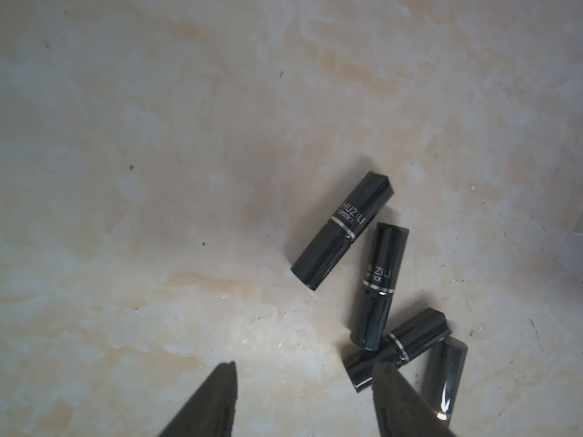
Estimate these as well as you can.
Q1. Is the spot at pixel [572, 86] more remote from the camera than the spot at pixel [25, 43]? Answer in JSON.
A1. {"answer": true}

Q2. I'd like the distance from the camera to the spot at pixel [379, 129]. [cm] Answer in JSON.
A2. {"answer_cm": 15.5}

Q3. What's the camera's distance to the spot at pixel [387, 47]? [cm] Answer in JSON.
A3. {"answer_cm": 15.2}

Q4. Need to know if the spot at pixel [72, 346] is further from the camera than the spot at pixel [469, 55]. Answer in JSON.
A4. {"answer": false}

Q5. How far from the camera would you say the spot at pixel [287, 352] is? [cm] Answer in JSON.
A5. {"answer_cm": 15.7}

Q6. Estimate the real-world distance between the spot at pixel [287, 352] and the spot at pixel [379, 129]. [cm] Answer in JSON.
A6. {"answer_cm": 14.6}

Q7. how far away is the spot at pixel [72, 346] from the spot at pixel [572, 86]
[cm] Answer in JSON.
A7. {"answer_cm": 36.1}

